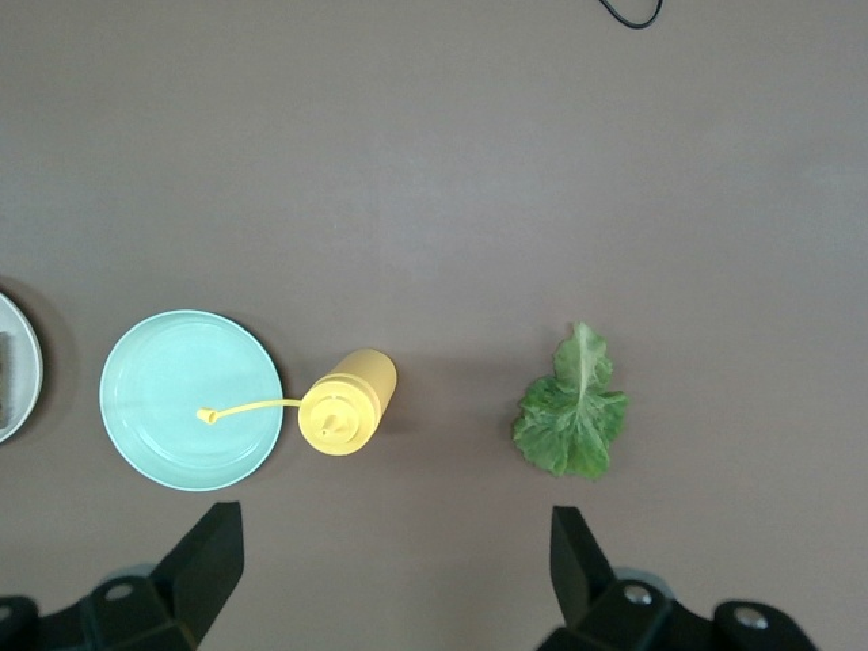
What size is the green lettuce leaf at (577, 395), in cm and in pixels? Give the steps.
Physical size ≈ 15.8 cm
Opposite edges: (551, 472), (598, 335)
Apparent size = √((598 - 551)² + (472 - 335)²) = 145 px
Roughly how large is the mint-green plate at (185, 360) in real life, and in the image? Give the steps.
Physical size ≈ 19.6 cm
Opposite edges: (190, 311), (190, 490)
Apparent size = 490 - 311 = 179 px
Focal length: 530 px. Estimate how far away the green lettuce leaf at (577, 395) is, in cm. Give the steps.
Depth = focal length · physical size / apparent size = 530 · 15.8 / 145 = 57.8 cm
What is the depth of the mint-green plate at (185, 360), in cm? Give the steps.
Depth = focal length · physical size / apparent size = 530 · 19.6 / 179 = 58.0 cm
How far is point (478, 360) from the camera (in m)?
0.574
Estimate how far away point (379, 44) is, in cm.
53.9
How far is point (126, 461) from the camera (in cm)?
59.2
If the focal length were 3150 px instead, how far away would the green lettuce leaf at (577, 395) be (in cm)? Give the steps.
Depth = focal length · physical size / apparent size = 3150 · 15.8 / 145 = 343.2 cm
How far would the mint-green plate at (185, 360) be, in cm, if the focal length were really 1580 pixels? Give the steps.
Depth = focal length · physical size / apparent size = 1580 · 19.6 / 179 = 173.0 cm
